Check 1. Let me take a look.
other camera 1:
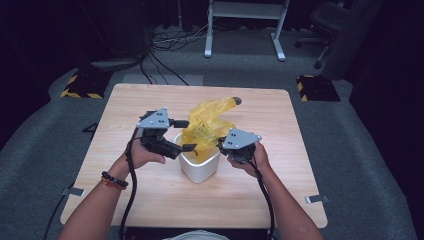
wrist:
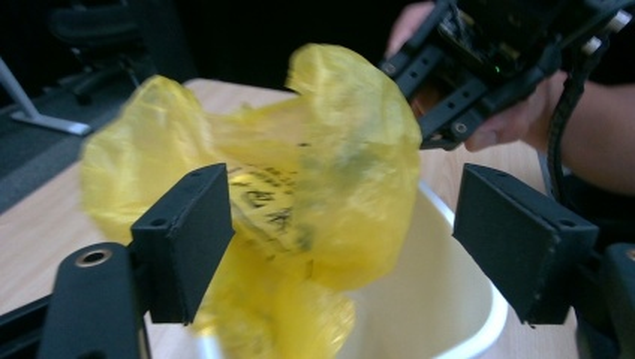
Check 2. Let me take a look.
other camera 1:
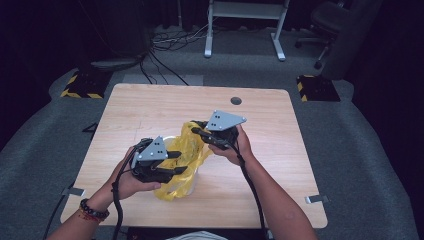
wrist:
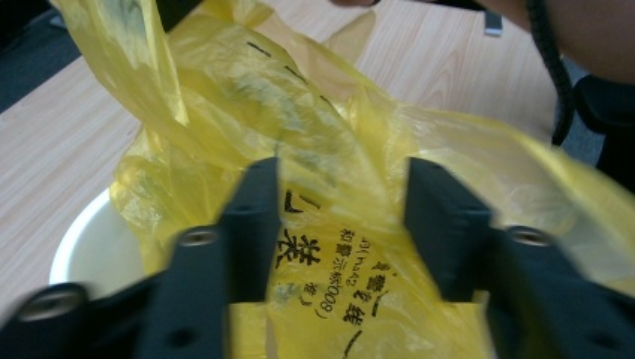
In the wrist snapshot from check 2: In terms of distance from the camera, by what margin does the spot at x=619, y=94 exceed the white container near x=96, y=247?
About 0.23 m further away.
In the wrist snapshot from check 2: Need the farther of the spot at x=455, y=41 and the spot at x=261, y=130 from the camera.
It would be the spot at x=455, y=41.
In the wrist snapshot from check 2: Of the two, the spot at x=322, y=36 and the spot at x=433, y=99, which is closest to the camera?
That's the spot at x=433, y=99.
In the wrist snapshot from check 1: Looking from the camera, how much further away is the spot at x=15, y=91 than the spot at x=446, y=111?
By about 1.42 m.
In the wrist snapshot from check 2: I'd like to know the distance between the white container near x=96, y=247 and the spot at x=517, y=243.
I get 0.14 m.
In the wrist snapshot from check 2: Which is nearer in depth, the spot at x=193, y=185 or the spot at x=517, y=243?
The closer one is the spot at x=517, y=243.
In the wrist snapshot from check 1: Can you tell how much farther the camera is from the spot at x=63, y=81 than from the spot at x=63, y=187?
1.53 m more distance.
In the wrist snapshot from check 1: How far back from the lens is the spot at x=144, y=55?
1.87 m, roughly.
